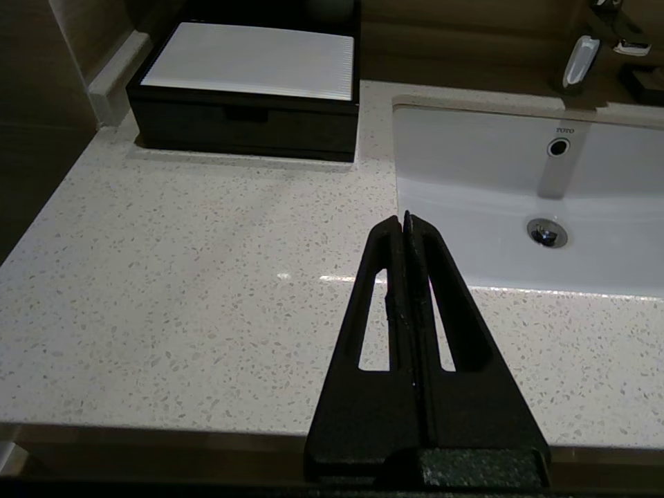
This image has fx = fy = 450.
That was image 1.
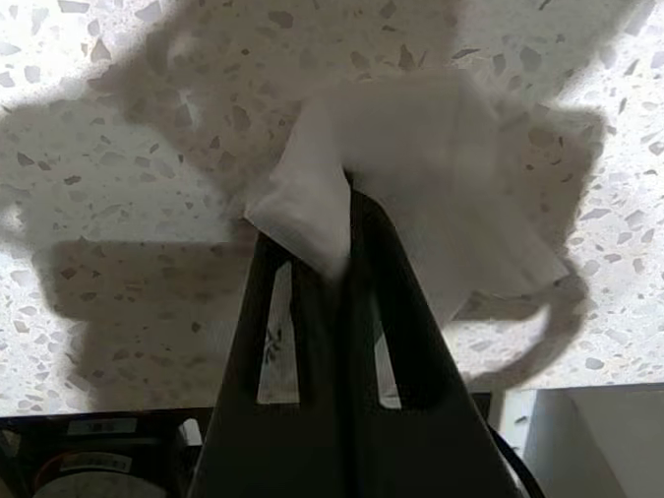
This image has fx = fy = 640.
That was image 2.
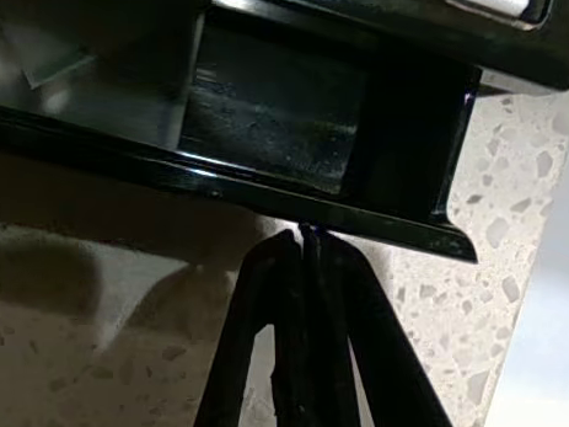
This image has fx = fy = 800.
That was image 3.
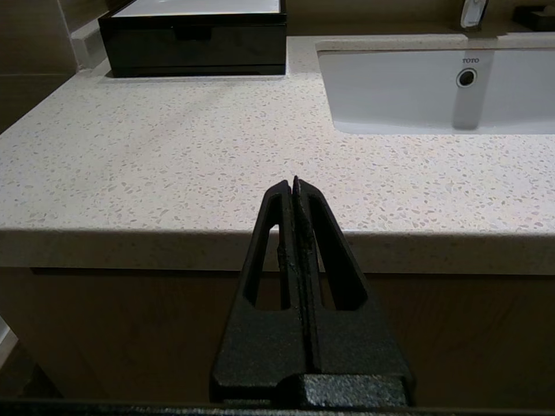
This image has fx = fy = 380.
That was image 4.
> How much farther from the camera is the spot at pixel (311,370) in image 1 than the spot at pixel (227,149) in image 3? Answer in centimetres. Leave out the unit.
16.0
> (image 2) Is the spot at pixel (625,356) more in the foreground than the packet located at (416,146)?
no
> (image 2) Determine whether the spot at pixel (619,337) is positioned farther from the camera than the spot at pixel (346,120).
yes
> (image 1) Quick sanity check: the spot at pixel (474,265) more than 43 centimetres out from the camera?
yes
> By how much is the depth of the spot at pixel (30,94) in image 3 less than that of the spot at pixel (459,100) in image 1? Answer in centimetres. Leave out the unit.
43.1
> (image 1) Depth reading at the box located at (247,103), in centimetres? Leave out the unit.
42.6
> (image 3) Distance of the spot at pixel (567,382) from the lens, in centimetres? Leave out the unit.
35.5
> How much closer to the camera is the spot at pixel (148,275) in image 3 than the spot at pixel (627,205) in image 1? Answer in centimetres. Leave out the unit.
46.5
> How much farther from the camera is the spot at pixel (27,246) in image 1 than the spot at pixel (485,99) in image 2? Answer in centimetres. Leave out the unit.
26.3
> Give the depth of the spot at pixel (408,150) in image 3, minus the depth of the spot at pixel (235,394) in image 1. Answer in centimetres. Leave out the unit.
-16.0
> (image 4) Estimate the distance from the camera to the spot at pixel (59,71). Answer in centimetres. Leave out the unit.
47.8
